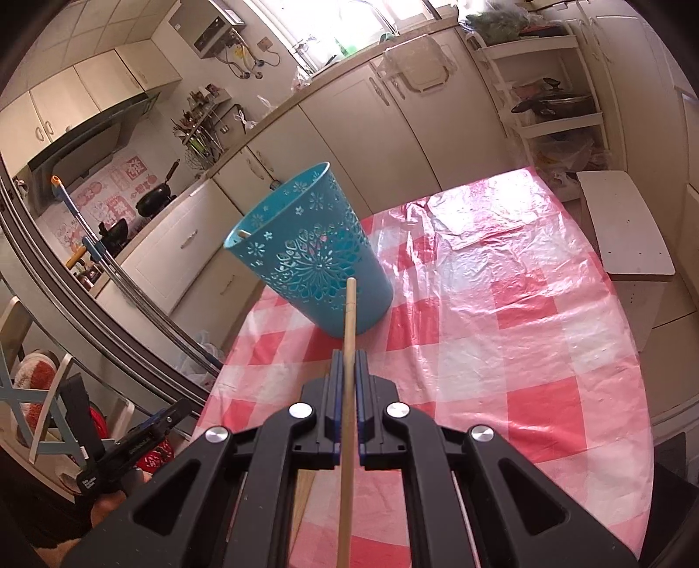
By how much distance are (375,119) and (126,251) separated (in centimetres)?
122.4

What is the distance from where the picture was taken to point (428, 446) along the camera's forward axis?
0.06 metres

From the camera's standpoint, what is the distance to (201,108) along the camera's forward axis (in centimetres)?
136.2

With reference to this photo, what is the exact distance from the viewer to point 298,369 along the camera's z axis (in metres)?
0.30

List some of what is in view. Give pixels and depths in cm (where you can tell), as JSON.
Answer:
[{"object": "wooden chopstick", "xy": [348, 332], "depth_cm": 13.9}, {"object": "white stool", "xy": [625, 227]}]

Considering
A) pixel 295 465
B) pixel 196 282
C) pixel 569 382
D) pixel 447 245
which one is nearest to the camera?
pixel 295 465

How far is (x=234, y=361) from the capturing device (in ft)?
1.28

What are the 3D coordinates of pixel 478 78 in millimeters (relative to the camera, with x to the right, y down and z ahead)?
(483, -800, 679)

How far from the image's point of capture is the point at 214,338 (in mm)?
1241

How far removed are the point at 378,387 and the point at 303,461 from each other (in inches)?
1.55

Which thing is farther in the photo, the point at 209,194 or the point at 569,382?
the point at 209,194

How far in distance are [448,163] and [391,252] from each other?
0.88 meters

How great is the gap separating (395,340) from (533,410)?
5.84 inches

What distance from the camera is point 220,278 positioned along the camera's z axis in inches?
52.54

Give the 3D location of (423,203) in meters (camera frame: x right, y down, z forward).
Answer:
(0.119, -0.143, 0.406)

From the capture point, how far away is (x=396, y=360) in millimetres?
239

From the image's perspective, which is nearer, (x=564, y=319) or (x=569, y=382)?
(x=569, y=382)

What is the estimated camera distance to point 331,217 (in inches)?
8.58
